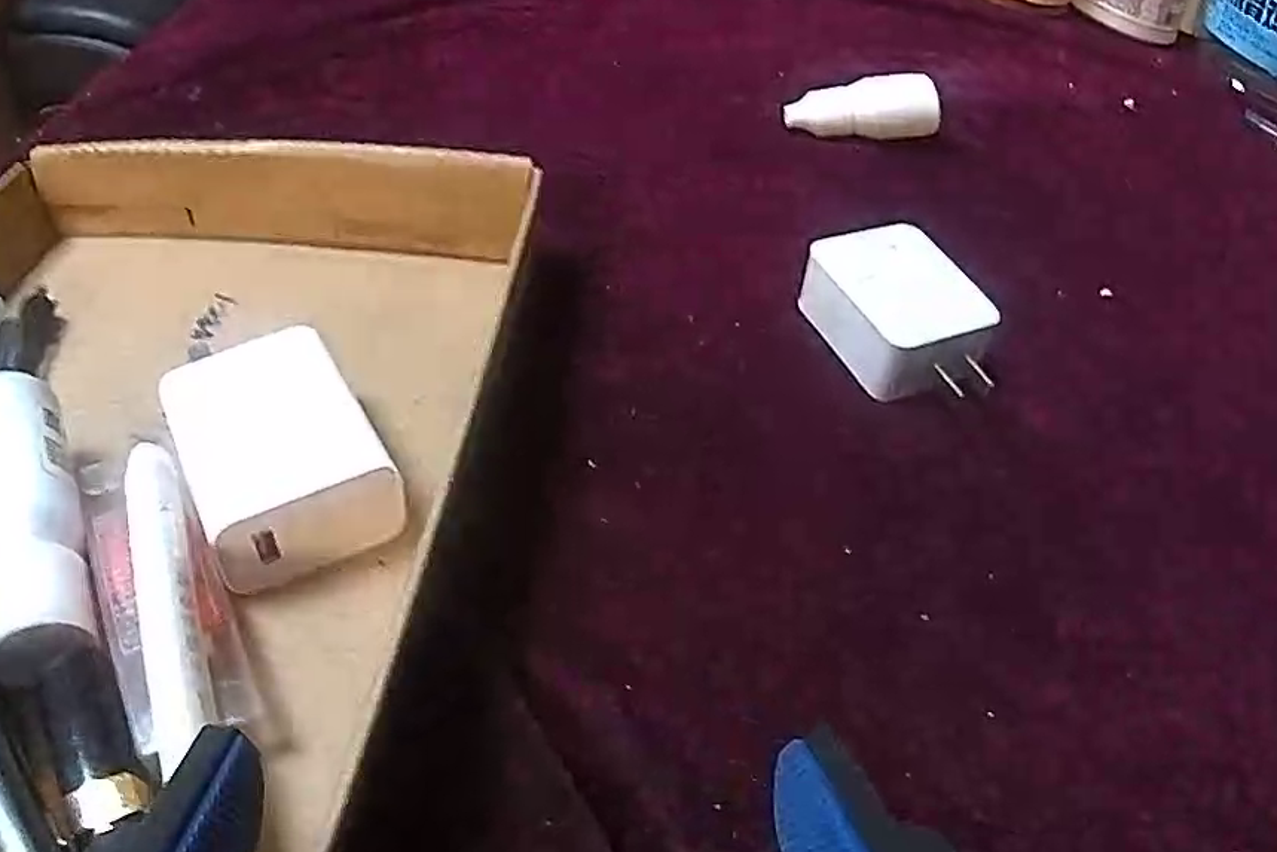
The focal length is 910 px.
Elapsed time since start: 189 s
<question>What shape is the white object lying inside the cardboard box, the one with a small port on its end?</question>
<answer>It is a rectangular block with rounded corners.</answer>
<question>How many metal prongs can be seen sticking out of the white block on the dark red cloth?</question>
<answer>Two prongs</answer>
<question>Please tell me whether the cardboard tray seen at (293, 186) or the white plug charger seen at (897, 310) is farther from the camera. Answer in JSON.</question>
<answer>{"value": "cardboard tray"}</answer>
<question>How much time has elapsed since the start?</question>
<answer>189 seconds</answer>
<question>I'm wondering whether the white power bank seen at (280, 479) is less wide than 20 mm. Answer in JSON.</question>
<answer>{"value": false}</answer>
<question>depth of the white power bank seen at (280, 479)
In mm, please. No need to be exact. Answer in JSON.</question>
<answer>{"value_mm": 201}</answer>
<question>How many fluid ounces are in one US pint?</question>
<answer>16 fluid ounces</answer>
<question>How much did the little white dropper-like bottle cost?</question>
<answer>Can't tell from the photo</answer>
